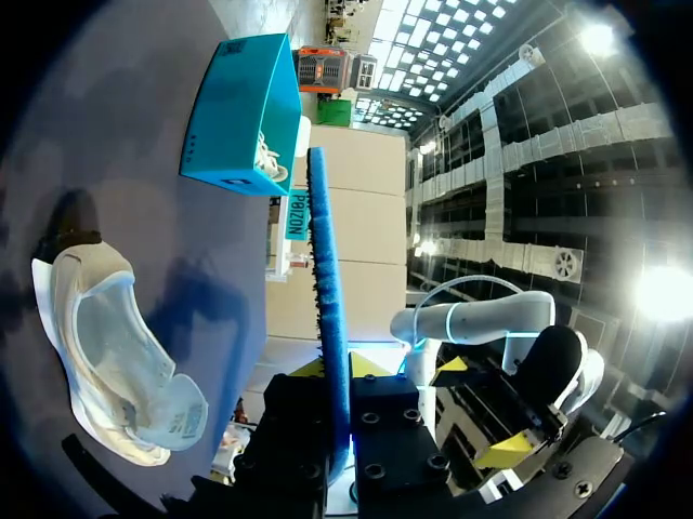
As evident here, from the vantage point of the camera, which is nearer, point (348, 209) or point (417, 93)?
point (348, 209)

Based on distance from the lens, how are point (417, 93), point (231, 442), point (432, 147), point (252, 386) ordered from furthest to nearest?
point (432, 147) → point (417, 93) → point (252, 386) → point (231, 442)

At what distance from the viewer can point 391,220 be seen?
2.413 m

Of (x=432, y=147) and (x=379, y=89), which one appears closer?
(x=379, y=89)

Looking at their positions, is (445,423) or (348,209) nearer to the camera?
(348,209)

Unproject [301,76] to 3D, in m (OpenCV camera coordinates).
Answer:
(-0.635, -2.822, 2.506)

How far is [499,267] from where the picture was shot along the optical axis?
4.810m

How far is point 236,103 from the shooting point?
26.8 cm

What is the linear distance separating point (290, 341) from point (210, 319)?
1.836m

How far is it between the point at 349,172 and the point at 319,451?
2.583 meters

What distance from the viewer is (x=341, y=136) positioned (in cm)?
237.0

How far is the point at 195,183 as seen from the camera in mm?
342

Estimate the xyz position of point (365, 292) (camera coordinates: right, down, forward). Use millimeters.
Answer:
(216, 278, 2308)

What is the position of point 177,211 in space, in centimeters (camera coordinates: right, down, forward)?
(-27.8, -9.0, 30.0)

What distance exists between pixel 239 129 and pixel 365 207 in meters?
2.196

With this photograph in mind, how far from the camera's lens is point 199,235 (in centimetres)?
39.2

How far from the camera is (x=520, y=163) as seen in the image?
386.2 centimetres

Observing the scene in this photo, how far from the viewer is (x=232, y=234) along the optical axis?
1.855 feet

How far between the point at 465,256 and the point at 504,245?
1484 mm

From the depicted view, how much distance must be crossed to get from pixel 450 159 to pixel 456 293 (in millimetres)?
4385

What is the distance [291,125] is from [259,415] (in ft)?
9.941

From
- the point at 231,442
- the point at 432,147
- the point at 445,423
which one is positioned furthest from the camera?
the point at 432,147

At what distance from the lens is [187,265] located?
1.165ft
